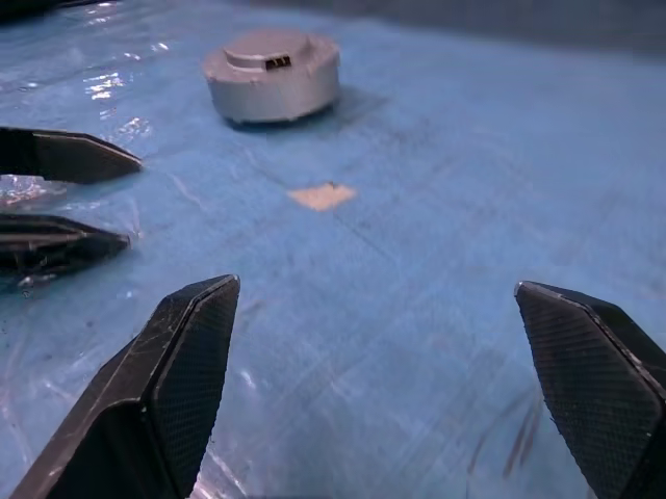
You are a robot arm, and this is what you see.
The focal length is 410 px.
From the lens, the lid at pixel (267, 47) is about 27.1 centimeters away.
The depth of the spot at (286, 297) is 16.5 centimeters.
Along the camera's viewing axis, the spot at (509, 237) is 18.1 centimeters out.
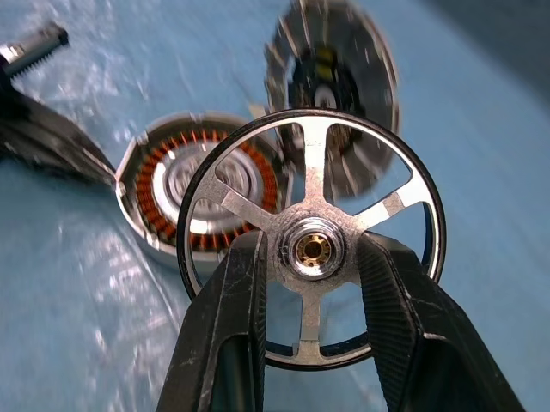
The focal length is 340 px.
From the lens, the spot at (382, 60) is about 13.1 centimeters away.
The depth of the spoked rotor at pixel (311, 241) is 9.9 centimeters.
Along the camera's viewing axis, the spot at (301, 269) is 9.9 centimeters out.
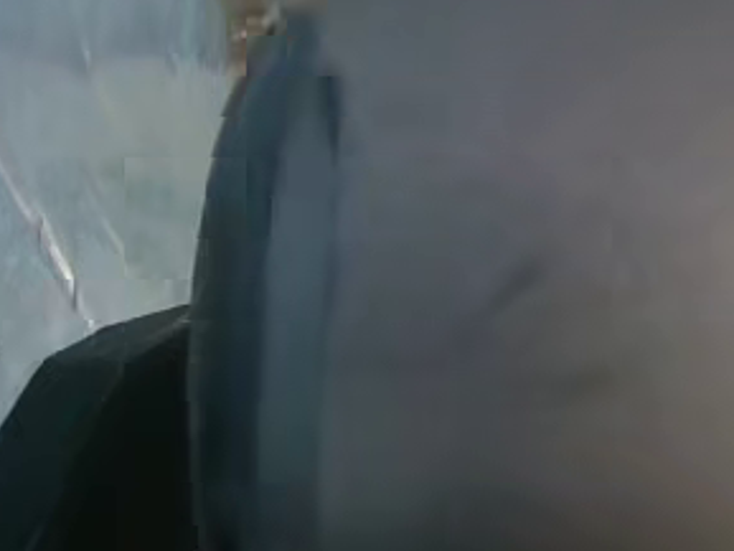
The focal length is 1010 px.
From the lens, the spot at (102, 438) is about 7.3 centimeters away.
The depth of the spot at (72, 519) is 6.8 centimeters.
Along the camera's viewing axis, the grey housing wall at pixel (577, 384) is 5.9 centimeters out.
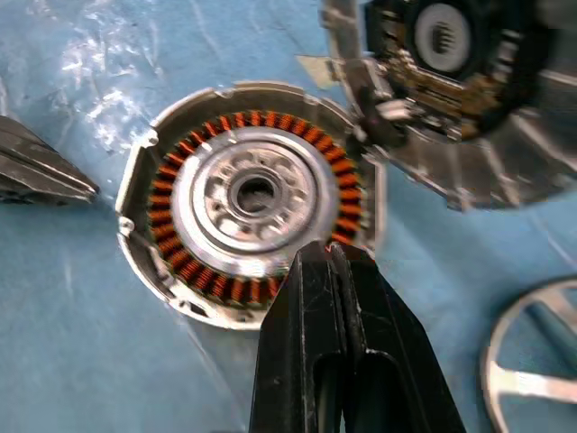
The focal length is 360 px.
From the lens, the spot at (563, 410) is about 13.1 centimeters away.
The depth of the spot at (262, 105) is 14.8 centimeters.
Along the camera's viewing axis, the spoked rotor at pixel (534, 384) is 12.1 centimeters out.
